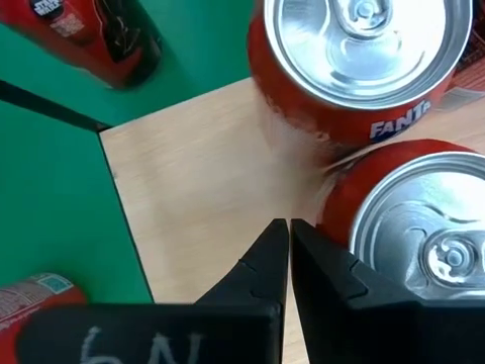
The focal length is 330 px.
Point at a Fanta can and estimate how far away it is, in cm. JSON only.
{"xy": [366, 42], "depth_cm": 8.7}
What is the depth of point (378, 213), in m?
0.090
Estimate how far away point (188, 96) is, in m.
0.254
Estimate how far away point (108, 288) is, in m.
0.248
